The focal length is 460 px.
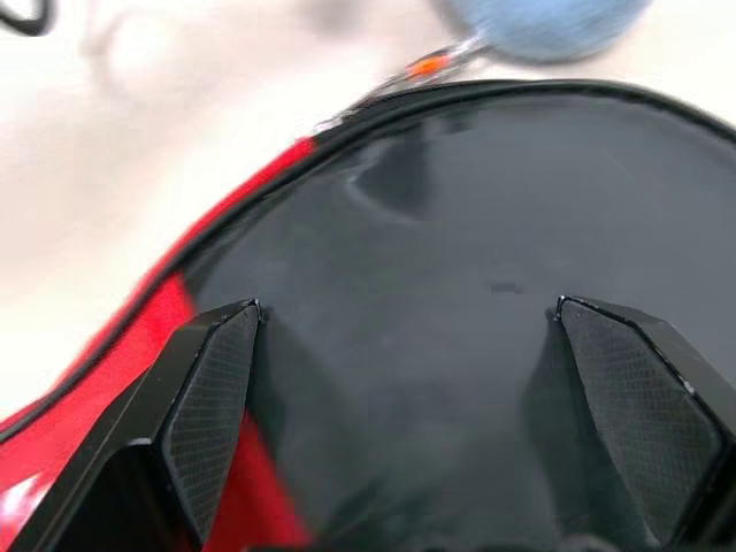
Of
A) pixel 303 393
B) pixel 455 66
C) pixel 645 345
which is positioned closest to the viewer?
pixel 645 345

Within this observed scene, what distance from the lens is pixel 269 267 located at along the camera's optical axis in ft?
0.372

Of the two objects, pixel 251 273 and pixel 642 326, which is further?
pixel 251 273

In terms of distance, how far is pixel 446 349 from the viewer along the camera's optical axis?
4.08 inches

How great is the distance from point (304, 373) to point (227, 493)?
28mm

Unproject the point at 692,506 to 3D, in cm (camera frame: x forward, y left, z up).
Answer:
(6.3, -4.7, -3.3)

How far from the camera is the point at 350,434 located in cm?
9.6

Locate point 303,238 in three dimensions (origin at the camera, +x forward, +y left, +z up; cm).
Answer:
(11.6, 1.4, 0.9)

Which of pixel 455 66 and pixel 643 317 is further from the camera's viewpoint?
pixel 455 66

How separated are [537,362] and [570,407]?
0.038 ft

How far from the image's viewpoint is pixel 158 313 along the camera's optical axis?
103 millimetres

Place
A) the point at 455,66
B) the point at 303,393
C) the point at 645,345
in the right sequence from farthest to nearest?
the point at 455,66, the point at 303,393, the point at 645,345

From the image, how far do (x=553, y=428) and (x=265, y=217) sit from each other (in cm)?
8.4

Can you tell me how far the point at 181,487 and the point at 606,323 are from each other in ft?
0.254

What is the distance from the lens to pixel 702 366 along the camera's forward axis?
0.219ft

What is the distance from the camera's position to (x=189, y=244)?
11.2 cm

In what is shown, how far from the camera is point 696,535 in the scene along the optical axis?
0.062 meters

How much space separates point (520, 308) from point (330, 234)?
0.050 meters

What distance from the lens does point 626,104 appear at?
5.16 inches

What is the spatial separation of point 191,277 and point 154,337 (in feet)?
0.058

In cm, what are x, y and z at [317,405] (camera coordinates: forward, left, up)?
(9.9, 0.8, -2.9)

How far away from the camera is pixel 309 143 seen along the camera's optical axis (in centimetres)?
12.1

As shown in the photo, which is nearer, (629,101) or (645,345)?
(645,345)
